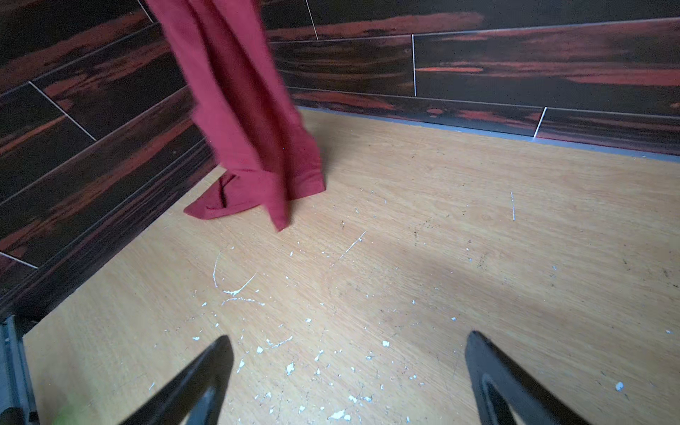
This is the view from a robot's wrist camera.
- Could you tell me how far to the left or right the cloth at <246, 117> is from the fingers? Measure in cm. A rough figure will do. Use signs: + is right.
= -14
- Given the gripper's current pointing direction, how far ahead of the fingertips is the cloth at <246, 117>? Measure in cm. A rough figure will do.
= 30
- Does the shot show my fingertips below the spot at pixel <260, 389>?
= no
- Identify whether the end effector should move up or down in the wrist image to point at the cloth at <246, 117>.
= up
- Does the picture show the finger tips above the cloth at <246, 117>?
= no
